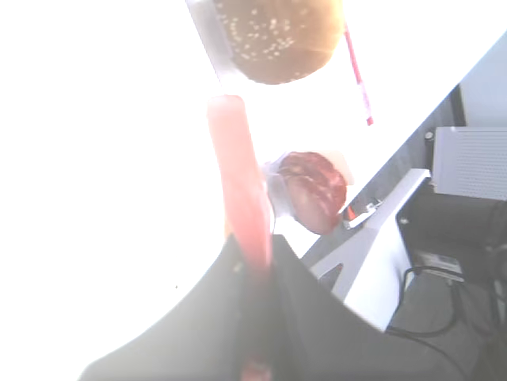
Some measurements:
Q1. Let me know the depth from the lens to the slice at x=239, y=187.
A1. roughly 10.0 cm

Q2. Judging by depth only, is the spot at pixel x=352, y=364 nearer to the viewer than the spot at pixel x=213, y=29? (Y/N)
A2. Y

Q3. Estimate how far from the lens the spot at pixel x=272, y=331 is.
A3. roughly 10.1 cm

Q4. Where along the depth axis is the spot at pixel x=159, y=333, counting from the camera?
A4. roughly 6.7 cm

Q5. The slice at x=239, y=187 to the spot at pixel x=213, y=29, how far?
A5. roughly 20.7 cm

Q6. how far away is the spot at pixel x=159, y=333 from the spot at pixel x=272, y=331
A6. roughly 4.2 cm

